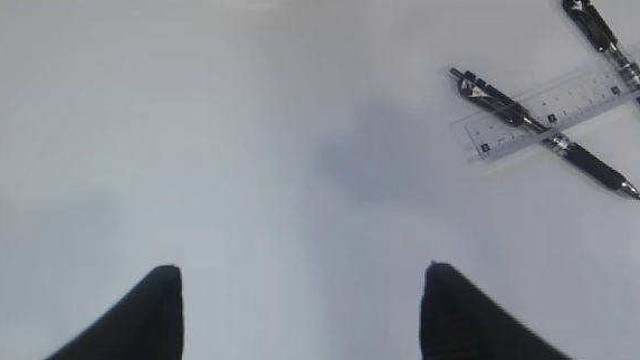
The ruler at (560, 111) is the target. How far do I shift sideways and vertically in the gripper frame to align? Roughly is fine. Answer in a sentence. Aligning the claw with the ruler at (560, 111) in the gripper's frame takes 0.18 metres right and 0.03 metres down.
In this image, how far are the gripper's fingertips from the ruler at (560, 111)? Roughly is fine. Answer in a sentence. The ruler at (560, 111) lies roughly 0.32 metres from the fingertips.
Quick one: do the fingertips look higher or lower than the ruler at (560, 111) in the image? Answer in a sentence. The fingertips are lower in the image.
